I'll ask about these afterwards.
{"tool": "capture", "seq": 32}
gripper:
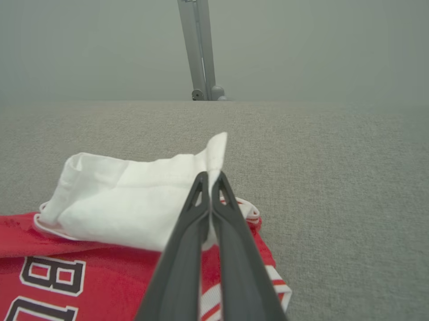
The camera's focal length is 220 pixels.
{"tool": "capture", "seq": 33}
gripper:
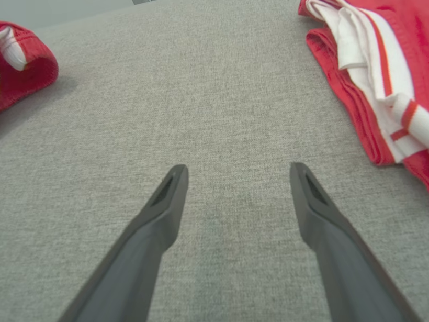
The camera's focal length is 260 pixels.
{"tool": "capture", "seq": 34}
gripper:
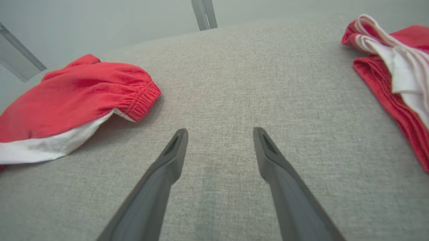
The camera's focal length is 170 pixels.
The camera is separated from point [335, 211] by 9.6 centimeters.
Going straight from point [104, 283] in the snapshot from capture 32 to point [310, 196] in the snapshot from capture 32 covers 18.6 centimeters.
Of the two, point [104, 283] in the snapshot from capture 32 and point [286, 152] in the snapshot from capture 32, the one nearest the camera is point [104, 283] in the snapshot from capture 32.
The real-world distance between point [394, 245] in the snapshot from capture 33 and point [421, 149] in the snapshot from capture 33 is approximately 4.1 centimeters.
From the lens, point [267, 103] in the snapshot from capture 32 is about 34.8 centimeters away.
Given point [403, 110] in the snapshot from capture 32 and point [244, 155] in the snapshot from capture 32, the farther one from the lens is point [403, 110] in the snapshot from capture 32.
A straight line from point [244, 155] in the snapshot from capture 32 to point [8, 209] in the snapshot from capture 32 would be 26.6 centimeters long.
